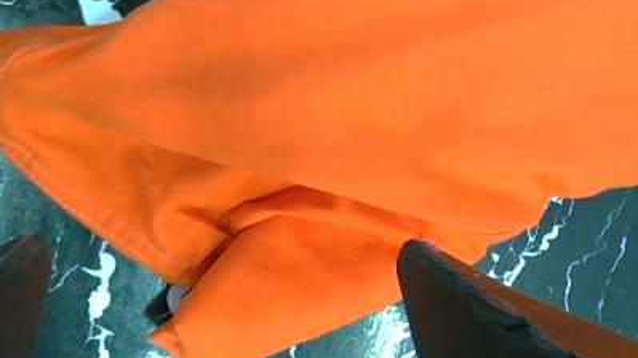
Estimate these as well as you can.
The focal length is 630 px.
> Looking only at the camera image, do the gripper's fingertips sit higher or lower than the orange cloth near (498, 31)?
Lower.
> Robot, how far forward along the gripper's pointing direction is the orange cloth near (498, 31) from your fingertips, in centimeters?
11.0 cm.
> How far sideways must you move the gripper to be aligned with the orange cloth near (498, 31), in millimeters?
Right by 100 mm.
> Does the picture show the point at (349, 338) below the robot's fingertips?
Yes.
